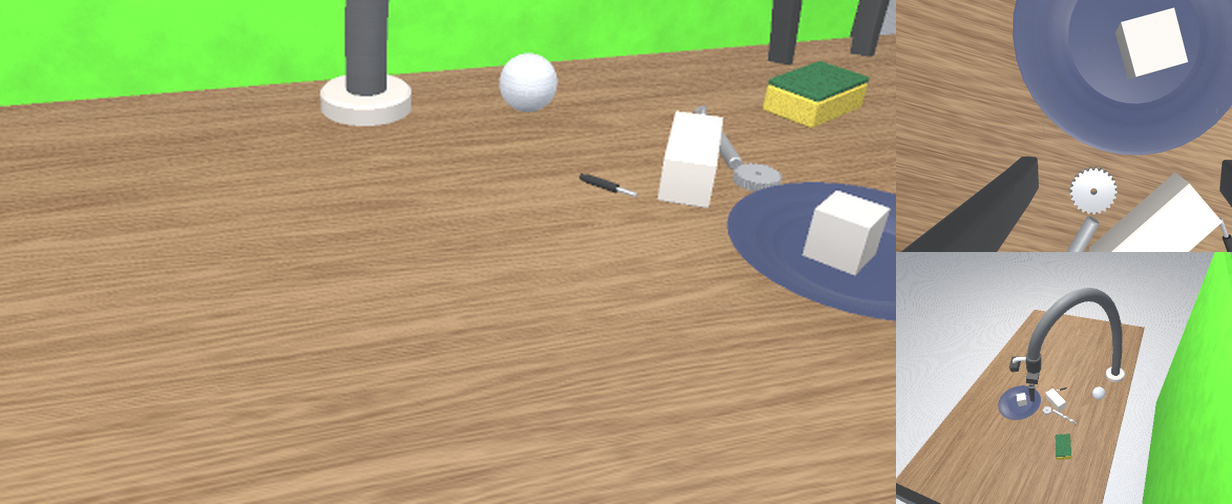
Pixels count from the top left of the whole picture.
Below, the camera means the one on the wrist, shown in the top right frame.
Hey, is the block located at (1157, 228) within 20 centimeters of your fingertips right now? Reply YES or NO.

YES.

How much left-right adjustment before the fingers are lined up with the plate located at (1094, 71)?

The off-center distance of the plate located at (1094, 71) from the gripper centerline is 2.5 centimeters to the left.

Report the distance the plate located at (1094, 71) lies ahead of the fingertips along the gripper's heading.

The approach depth from the fingertips to the plate located at (1094, 71) is about 12.7 centimeters.

